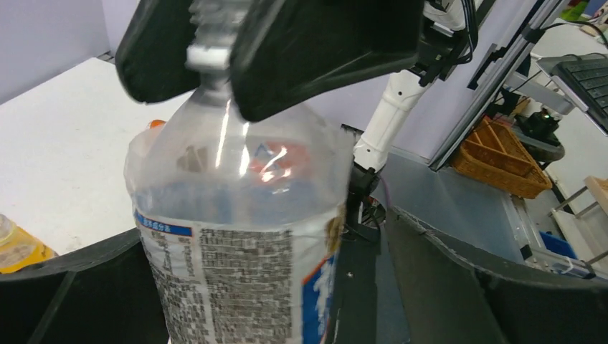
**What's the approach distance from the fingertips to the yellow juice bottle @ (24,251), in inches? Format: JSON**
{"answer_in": 2.0}

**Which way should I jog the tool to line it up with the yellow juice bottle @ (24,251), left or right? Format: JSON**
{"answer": "left"}

